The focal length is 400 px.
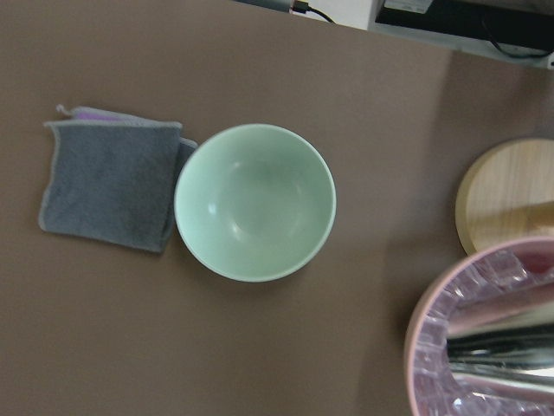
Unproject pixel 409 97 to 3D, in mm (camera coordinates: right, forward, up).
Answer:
(135, 412, 112)

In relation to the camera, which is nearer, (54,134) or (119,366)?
(119,366)

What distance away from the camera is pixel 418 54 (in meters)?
0.42

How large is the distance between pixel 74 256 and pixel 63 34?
0.772 feet

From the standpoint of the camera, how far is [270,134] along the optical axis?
0.39 m

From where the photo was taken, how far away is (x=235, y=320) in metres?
0.38

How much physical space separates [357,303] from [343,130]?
17.2 cm

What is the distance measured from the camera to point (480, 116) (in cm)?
40.7

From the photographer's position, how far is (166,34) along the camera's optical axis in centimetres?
42.0

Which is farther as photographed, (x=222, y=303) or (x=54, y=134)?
(x=54, y=134)

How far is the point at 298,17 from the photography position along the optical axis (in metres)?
0.42

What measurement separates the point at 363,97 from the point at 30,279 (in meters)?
0.38

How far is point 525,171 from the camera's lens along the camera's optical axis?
15.79 inches

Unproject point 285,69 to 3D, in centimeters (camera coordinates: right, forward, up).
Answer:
(0.7, 41.8, 14.3)

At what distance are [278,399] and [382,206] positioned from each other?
0.681 feet

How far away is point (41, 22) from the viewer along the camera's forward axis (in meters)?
0.43

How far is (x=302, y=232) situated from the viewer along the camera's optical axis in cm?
38.7

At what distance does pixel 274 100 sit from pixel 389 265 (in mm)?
200

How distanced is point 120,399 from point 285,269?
0.20 meters

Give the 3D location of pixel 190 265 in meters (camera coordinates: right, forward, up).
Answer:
(-0.085, 0.392, -0.058)
